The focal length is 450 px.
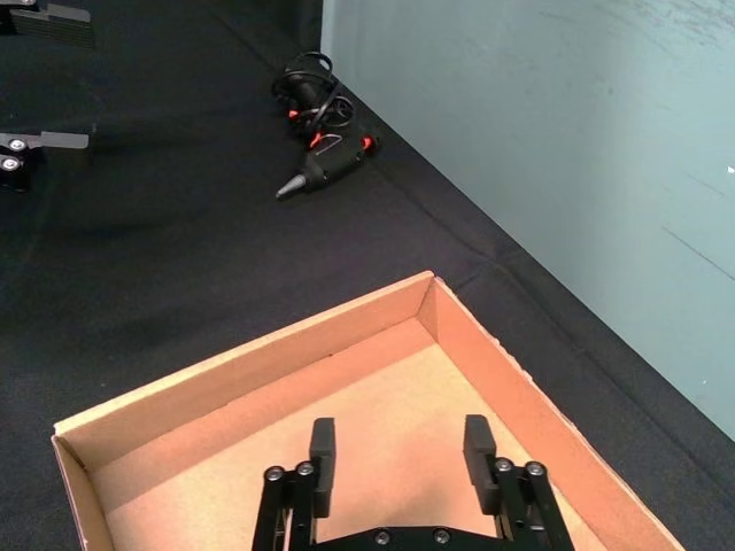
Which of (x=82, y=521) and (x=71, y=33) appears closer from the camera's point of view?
(x=82, y=521)

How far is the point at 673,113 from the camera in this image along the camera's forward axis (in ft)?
1.609

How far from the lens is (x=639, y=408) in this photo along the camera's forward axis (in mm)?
293

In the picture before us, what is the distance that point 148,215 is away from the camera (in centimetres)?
31.3

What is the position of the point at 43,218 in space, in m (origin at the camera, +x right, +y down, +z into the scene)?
(-0.210, -0.038, 0.291)

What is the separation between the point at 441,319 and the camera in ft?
0.933

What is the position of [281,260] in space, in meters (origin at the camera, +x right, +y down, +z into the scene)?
(-0.059, -0.011, 0.314)

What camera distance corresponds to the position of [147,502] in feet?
0.657

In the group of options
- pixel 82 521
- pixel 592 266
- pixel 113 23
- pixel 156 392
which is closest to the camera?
pixel 82 521

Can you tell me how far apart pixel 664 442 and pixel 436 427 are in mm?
149

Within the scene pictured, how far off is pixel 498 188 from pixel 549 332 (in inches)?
17.72

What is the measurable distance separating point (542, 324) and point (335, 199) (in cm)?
18.5

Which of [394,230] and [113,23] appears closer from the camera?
[394,230]

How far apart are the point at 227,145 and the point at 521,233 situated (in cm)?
49.3

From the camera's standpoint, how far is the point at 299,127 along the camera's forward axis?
0.395 m

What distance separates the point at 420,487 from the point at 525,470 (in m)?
0.110

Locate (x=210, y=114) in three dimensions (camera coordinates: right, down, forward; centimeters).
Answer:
(-14.2, -14.7, 40.8)

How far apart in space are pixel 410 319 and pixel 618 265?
1.410 feet

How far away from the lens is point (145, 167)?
1.128ft

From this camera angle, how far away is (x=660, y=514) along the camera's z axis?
0.817 feet

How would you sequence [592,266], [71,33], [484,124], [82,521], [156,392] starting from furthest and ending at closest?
[484,124]
[592,266]
[71,33]
[156,392]
[82,521]

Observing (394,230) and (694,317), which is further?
(694,317)

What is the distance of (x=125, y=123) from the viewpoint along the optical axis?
14.72 inches
